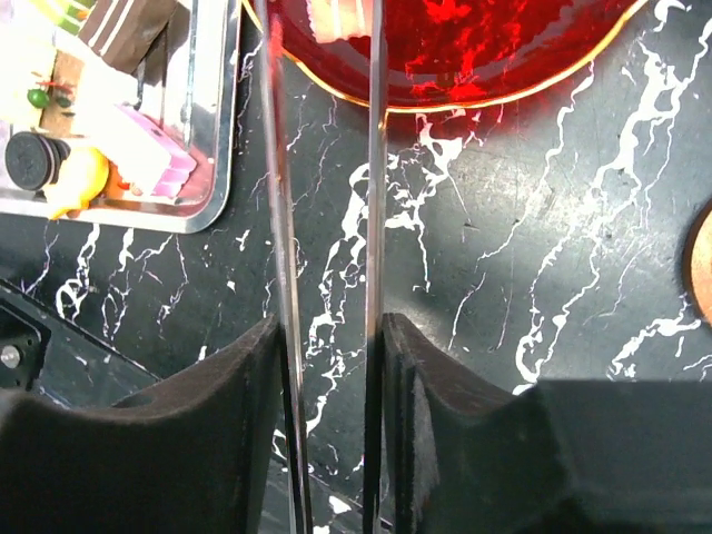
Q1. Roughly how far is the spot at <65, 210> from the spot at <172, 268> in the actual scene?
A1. About 0.094 m.

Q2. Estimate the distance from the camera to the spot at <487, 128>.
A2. That's 0.261 m.

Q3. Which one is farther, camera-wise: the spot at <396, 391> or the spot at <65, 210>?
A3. The spot at <65, 210> is the more distant one.

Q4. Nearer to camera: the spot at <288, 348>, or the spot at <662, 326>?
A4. The spot at <288, 348>.

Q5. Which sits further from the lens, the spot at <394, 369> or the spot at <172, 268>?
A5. The spot at <172, 268> is deeper.

